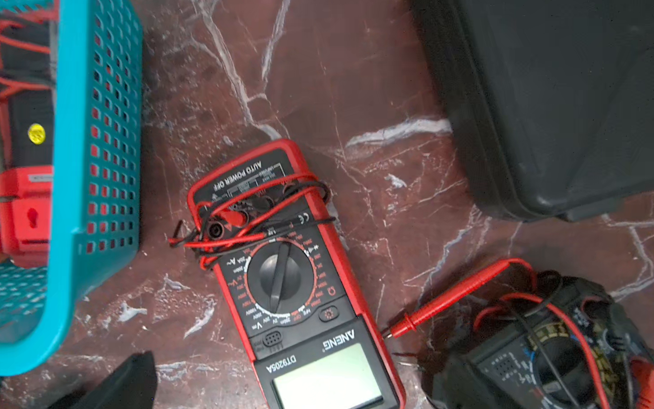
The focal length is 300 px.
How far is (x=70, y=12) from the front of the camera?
0.437ft

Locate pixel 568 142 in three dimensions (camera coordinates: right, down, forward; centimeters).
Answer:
(12.1, -2.9, 16.7)

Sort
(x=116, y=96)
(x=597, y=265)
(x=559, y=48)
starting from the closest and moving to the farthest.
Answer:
(x=559, y=48) → (x=116, y=96) → (x=597, y=265)

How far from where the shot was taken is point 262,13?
0.786ft

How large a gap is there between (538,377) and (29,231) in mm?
326

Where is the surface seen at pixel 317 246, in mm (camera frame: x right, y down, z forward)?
(-7, 25, 197)

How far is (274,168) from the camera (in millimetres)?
198

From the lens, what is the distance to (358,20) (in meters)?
0.237

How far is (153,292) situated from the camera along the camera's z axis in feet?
0.765

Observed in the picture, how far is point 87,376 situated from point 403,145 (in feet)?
1.014

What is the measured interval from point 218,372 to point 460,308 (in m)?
0.187

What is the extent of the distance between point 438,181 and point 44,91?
0.280 meters

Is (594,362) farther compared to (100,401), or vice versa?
(594,362)

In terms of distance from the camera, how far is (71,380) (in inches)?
9.16

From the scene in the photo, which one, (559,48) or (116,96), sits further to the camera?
(116,96)

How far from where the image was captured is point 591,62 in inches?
6.56

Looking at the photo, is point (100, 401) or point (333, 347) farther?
point (333, 347)

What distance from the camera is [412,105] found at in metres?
0.234

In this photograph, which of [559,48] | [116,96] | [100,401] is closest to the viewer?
[100,401]

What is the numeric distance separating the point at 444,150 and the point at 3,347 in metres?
0.279

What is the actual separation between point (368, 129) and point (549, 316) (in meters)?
0.156

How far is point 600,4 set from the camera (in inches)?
6.59

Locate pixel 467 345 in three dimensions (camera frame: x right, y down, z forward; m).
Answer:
(0.086, 0.082, 0.201)
